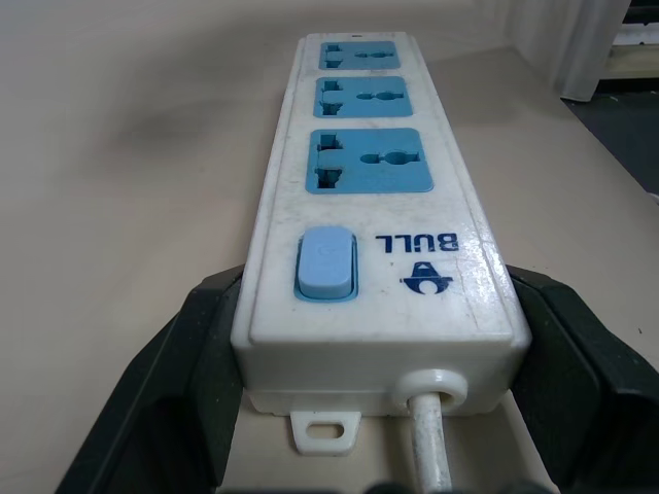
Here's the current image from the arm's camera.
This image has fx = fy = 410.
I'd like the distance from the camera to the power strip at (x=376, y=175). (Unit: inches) 4.3 inches
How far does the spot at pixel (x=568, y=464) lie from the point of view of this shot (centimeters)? 6.4 centimeters
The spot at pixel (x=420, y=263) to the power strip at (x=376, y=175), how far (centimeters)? 3.3 centimeters
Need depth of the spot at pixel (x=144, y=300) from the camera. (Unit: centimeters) 12.3 centimeters
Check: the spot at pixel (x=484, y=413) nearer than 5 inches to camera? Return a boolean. true
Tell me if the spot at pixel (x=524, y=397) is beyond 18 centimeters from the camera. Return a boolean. false
